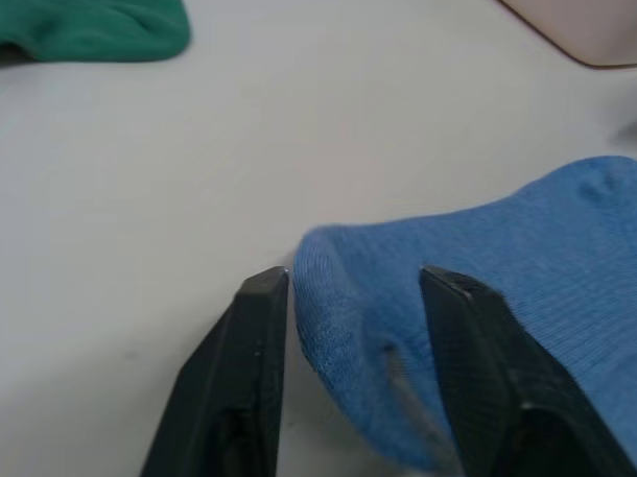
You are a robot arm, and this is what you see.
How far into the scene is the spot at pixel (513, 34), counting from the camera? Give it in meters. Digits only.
0.34
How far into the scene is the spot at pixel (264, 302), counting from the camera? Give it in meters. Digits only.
0.08
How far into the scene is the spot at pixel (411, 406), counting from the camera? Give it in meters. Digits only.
0.09
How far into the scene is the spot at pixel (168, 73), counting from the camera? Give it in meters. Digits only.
0.19
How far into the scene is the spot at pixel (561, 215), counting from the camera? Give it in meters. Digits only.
0.17
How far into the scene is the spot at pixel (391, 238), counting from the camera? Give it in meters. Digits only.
0.13
